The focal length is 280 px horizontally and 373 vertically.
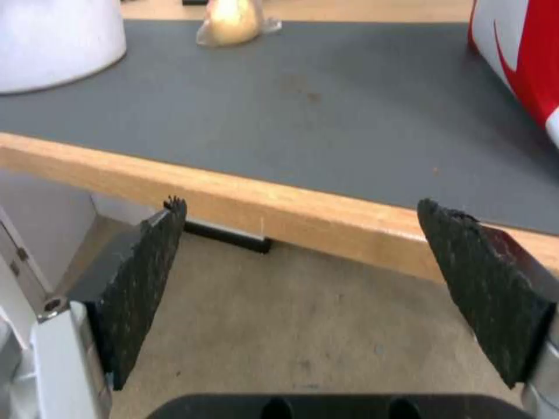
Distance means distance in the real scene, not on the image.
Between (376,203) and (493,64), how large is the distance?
0.196 metres

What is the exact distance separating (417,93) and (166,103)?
0.860 ft

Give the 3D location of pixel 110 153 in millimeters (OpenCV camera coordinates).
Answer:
(-152, -39, 252)

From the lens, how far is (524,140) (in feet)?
0.690

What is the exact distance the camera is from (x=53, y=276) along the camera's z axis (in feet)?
3.962

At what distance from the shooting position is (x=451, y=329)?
0.987m

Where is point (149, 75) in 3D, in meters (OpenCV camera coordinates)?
(-0.175, -0.138, 0.380)

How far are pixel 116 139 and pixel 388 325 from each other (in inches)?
39.06

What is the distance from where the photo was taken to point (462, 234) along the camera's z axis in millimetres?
97

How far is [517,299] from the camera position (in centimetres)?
7.5

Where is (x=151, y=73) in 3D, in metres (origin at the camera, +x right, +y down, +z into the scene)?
(-0.176, -0.142, 0.386)

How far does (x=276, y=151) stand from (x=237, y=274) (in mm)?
1027

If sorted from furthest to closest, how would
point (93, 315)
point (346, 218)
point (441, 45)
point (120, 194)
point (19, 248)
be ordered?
point (19, 248)
point (441, 45)
point (120, 194)
point (346, 218)
point (93, 315)

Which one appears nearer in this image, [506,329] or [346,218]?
[506,329]

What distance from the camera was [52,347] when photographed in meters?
0.062

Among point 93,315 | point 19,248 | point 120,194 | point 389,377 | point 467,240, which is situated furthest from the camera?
point 19,248

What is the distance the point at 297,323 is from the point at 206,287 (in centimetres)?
39.9

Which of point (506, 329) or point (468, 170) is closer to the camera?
point (506, 329)

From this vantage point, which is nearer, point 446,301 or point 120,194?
point 120,194

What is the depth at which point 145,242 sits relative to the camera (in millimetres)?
93

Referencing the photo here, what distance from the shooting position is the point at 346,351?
967 mm

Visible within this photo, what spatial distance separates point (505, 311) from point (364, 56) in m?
0.335

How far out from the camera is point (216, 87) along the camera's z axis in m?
0.333
